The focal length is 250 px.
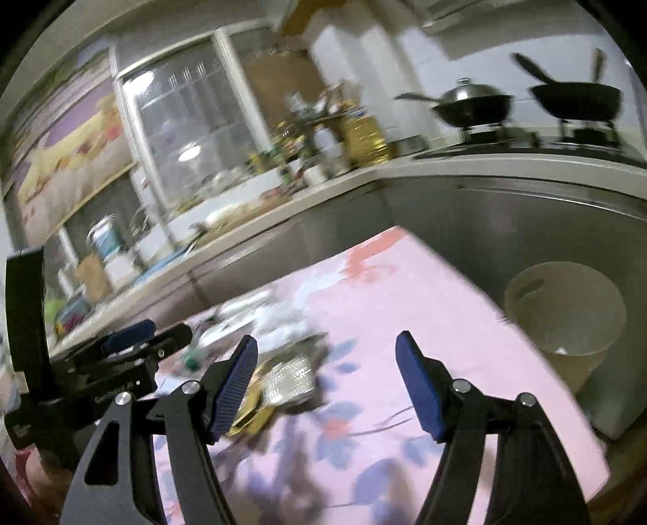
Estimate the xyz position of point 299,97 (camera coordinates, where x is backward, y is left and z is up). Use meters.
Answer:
(-1.019, 0.134, 0.898)

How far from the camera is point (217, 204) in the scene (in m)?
1.169

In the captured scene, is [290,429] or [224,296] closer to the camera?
[290,429]

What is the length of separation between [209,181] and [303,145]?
53.3cm

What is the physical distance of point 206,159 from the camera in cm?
121.2

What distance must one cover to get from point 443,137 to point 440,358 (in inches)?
48.72

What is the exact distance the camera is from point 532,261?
44.9cm

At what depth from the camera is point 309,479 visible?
0.170 meters

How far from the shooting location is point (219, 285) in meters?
0.779

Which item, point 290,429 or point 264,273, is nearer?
point 290,429

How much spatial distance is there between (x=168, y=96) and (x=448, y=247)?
1.789 metres

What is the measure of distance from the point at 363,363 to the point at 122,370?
0.240 meters

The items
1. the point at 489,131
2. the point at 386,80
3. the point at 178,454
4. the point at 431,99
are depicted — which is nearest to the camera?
the point at 178,454

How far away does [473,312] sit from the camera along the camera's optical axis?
25.2 cm

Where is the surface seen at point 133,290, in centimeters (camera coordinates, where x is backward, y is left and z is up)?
(-70.2, 69.6, -5.4)

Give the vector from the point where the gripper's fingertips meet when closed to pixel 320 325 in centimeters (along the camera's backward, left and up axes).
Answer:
(-23.6, 0.8, -3.8)

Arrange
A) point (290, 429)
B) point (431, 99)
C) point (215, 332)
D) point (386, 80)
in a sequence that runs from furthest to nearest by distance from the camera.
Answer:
point (386, 80)
point (431, 99)
point (215, 332)
point (290, 429)

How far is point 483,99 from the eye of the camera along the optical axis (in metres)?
0.474

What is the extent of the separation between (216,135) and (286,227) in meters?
0.944

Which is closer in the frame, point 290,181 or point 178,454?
point 178,454

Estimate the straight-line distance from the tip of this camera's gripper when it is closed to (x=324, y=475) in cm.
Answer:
15.0

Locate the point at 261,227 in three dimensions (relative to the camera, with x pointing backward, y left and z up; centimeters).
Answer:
(-78.0, 20.9, 15.6)

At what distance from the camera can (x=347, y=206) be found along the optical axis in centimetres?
88.1

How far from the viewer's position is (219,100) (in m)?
1.167

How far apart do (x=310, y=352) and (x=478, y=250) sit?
58.4 centimetres

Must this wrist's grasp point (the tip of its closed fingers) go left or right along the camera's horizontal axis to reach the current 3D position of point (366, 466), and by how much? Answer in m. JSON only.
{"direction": "right", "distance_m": 0.034}

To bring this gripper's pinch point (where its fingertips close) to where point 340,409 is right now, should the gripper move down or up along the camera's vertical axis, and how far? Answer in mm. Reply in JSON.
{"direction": "down", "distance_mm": 102}
